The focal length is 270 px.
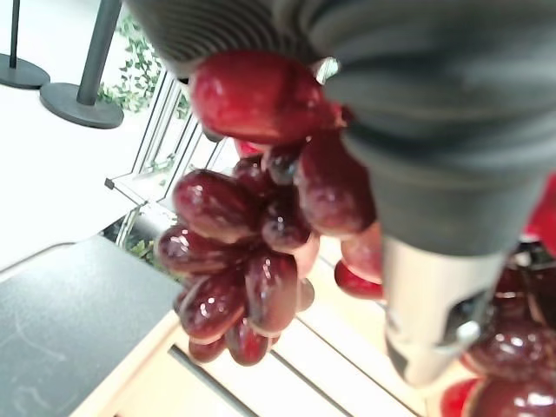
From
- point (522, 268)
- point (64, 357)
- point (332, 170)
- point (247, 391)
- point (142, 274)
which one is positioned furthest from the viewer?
point (142, 274)

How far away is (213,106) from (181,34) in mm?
18

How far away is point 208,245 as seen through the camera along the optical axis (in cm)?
9.6

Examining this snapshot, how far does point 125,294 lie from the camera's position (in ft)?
1.067

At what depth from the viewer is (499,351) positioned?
90 mm

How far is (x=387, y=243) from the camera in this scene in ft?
0.223

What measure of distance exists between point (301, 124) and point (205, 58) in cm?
2.9

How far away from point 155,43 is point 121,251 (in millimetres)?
358

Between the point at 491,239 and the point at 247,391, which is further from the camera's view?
the point at 247,391

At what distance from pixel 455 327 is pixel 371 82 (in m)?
0.060

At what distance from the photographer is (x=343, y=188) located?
2.77 inches

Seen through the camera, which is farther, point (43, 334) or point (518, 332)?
point (43, 334)

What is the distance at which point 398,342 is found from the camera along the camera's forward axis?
0.251 ft

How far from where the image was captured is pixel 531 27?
0.127 ft

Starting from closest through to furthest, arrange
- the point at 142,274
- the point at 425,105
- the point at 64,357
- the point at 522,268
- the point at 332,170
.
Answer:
1. the point at 425,105
2. the point at 332,170
3. the point at 522,268
4. the point at 64,357
5. the point at 142,274

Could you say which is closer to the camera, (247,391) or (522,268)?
(522,268)

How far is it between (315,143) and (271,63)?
0.074ft

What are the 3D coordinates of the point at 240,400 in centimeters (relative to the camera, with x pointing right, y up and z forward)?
(-4.6, -18.8, 28.7)

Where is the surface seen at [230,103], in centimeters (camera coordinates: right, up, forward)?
(-1.3, 2.8, 6.5)

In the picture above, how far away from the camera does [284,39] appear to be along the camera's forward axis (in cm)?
6.3

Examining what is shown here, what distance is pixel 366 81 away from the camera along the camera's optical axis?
52mm

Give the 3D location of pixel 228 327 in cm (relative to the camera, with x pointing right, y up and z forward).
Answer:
(-2.0, -3.8, 10.0)

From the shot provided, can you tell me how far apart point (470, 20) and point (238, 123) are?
0.048 meters
